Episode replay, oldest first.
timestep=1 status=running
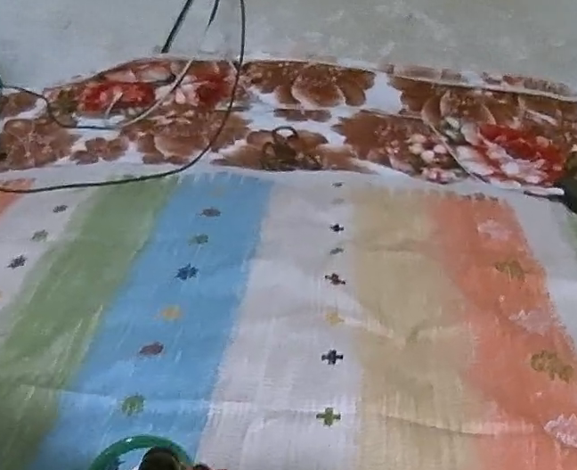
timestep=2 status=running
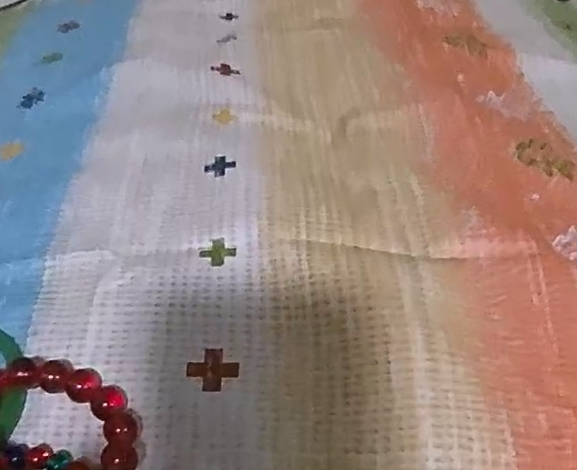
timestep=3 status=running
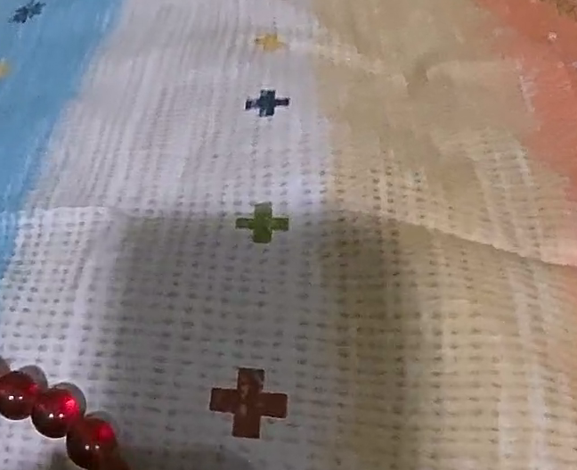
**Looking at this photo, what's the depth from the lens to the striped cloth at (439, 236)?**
17.4cm

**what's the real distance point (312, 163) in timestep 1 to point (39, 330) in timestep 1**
43.9cm

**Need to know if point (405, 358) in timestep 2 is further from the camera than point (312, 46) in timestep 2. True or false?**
False

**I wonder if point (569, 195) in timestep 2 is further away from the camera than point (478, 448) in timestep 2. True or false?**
True

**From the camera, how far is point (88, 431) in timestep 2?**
18.6cm

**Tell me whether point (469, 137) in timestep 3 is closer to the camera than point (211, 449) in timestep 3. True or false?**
False

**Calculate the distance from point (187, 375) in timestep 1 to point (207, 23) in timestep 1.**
74.6cm

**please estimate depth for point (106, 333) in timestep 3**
14.8cm

